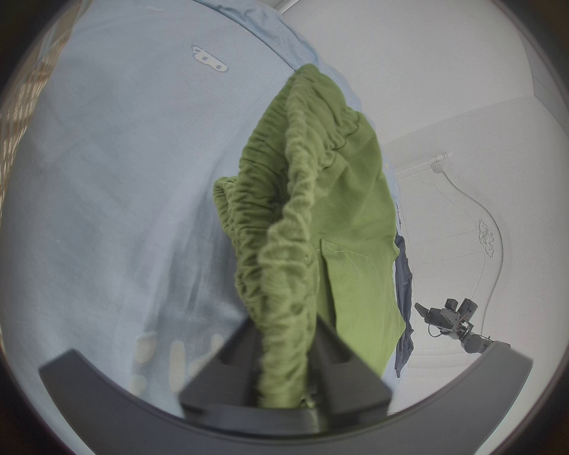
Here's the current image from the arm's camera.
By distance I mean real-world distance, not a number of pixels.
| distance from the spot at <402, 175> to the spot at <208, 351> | 148.7cm |
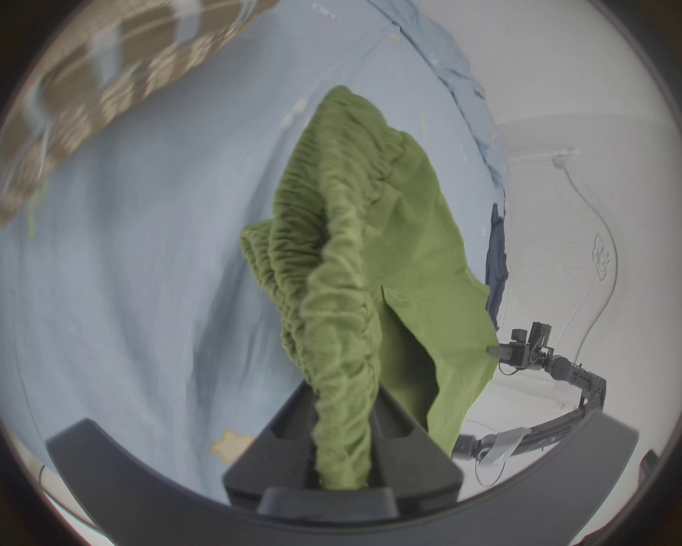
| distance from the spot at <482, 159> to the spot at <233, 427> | 90.8cm |
